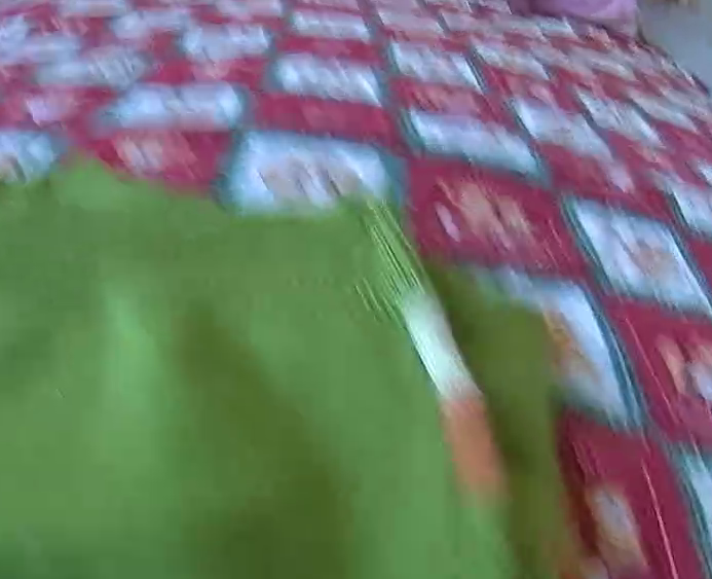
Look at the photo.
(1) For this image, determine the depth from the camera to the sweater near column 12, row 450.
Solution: 5.5 inches or so.
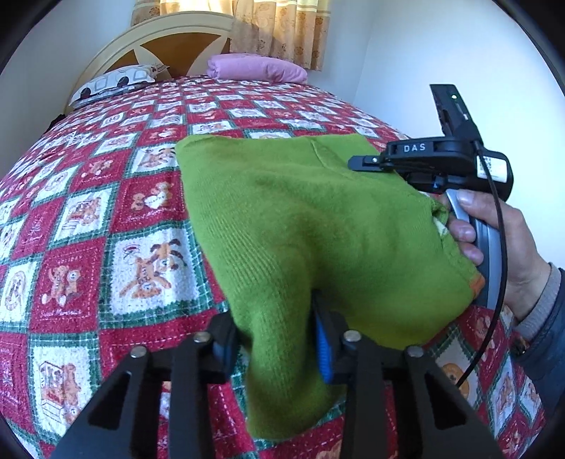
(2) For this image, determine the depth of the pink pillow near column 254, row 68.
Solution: 34.8 inches or so.
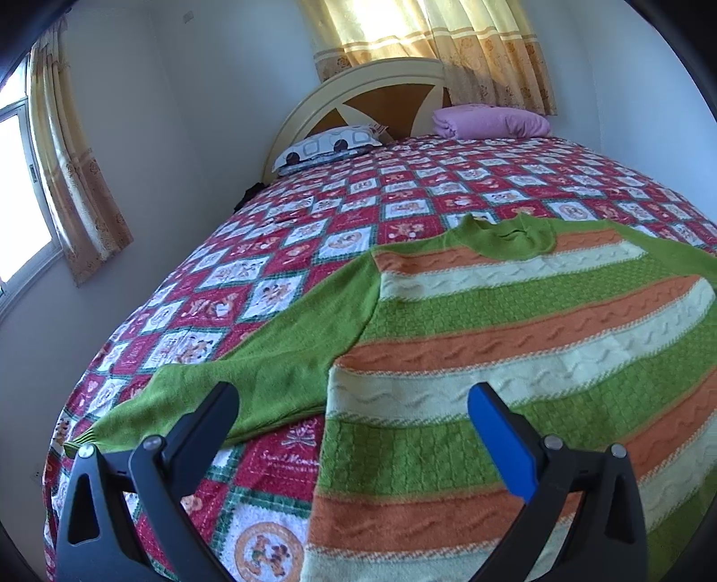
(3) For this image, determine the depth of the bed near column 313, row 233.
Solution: 18.7 inches or so.
